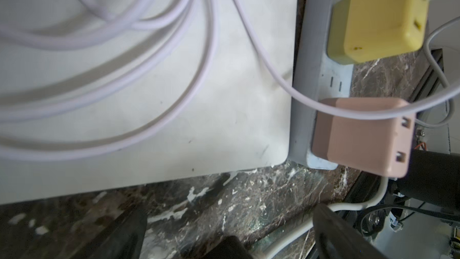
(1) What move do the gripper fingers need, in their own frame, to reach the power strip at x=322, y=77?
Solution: right by 7.2cm, then up by 5.4cm, then forward by 6.7cm
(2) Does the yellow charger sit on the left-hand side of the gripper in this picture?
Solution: no
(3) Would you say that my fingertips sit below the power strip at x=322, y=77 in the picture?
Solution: yes
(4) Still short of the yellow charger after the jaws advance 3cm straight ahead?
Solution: yes
